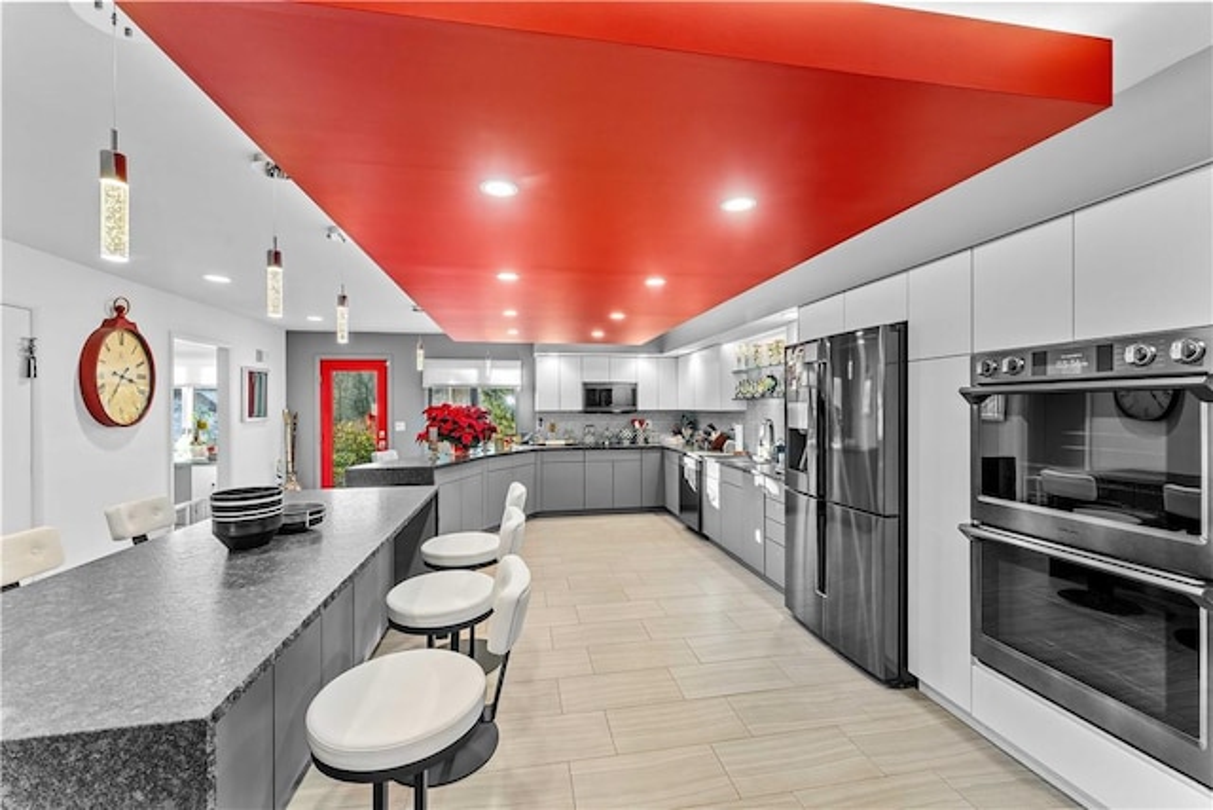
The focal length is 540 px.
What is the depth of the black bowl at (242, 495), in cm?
201.8
